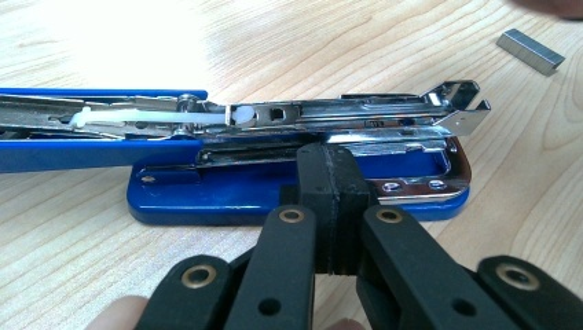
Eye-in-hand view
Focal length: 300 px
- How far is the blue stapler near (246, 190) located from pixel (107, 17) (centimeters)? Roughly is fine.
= 16
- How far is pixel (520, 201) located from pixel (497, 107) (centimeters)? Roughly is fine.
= 6
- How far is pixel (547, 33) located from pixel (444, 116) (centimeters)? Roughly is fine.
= 18
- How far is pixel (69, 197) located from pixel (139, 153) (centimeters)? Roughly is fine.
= 5
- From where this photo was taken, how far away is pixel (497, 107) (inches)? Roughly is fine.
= 6
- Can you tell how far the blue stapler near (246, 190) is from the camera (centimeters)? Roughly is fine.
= 11
